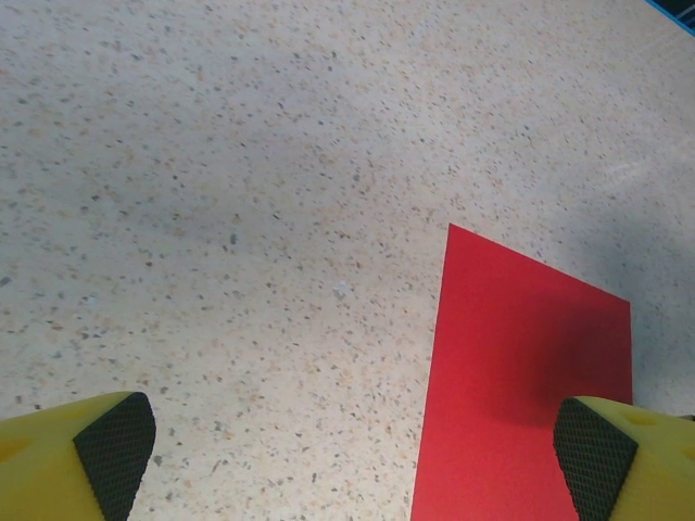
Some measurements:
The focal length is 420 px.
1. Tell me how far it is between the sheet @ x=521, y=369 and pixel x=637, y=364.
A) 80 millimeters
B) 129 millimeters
B)
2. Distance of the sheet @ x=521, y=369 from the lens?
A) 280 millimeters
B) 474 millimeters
A)
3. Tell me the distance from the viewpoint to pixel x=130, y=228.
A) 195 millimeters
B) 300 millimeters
A)
